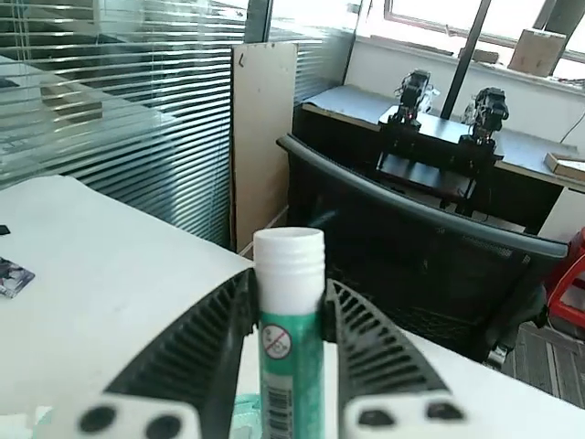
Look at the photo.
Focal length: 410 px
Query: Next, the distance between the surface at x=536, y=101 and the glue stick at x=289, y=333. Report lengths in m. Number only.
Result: 2.120
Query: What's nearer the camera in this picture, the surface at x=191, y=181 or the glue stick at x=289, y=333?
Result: glue stick at x=289, y=333
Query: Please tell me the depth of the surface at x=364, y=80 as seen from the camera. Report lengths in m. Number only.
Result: 2.058
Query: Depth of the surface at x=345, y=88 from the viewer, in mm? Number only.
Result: 2031
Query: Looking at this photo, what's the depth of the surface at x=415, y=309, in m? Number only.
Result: 0.789
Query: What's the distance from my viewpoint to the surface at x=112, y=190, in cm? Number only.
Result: 102.5
